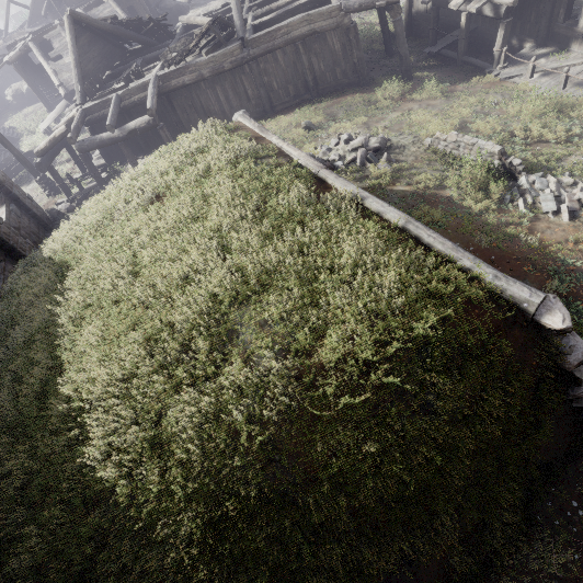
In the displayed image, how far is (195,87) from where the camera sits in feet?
56.6

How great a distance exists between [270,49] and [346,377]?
1738 centimetres

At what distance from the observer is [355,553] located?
3.67 metres

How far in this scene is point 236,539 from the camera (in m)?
3.45

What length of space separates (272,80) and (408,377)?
17.6m

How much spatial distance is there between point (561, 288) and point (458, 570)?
5676 millimetres

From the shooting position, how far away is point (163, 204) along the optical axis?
6198 millimetres

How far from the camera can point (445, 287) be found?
3.72 metres

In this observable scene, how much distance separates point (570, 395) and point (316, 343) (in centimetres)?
328

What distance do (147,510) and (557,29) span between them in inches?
841

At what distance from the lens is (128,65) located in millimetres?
20629

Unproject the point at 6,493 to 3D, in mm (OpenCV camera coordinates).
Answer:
(-3349, 2369, 4162)

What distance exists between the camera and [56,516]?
369 centimetres

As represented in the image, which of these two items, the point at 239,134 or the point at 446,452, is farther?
the point at 239,134

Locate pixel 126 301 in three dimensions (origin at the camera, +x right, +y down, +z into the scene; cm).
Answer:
(-234, 15, 499)

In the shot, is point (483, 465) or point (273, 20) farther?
point (273, 20)

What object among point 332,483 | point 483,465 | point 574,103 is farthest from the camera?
point 574,103

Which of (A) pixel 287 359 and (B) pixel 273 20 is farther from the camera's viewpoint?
(B) pixel 273 20

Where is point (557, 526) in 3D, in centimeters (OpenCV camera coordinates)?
(333, 295, 444)

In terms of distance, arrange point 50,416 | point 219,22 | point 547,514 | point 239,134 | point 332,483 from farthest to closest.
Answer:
point 219,22
point 239,134
point 547,514
point 50,416
point 332,483

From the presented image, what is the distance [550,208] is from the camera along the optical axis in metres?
8.73

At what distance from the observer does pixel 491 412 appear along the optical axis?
371 cm

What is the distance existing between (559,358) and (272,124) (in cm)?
1597
